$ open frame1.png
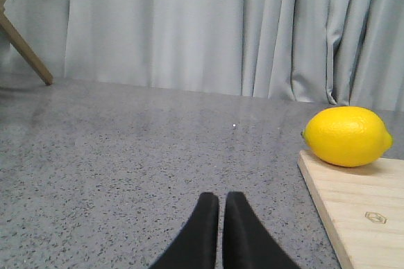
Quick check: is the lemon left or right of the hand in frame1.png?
right
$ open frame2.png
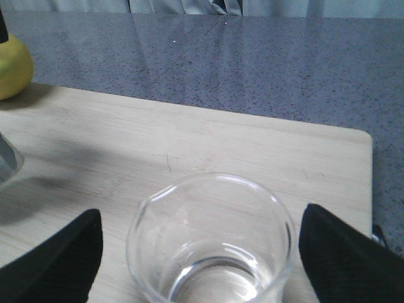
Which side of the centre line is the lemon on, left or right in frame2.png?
left
